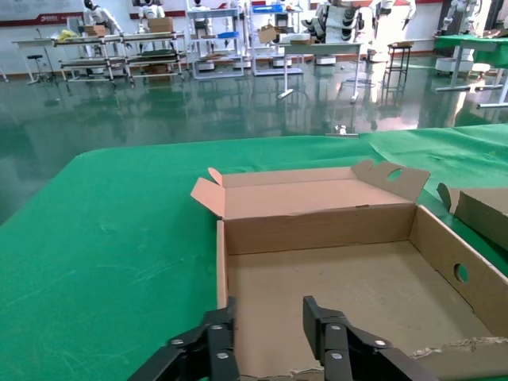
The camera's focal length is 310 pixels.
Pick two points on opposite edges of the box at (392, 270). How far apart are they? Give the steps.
True size ~ 24.9 cm
Endpoints: (217, 270), (496, 270)
Size in pixels = 496 - 217 = 279 px
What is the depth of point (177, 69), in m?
5.143
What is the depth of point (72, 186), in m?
0.594
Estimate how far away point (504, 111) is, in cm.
303.5
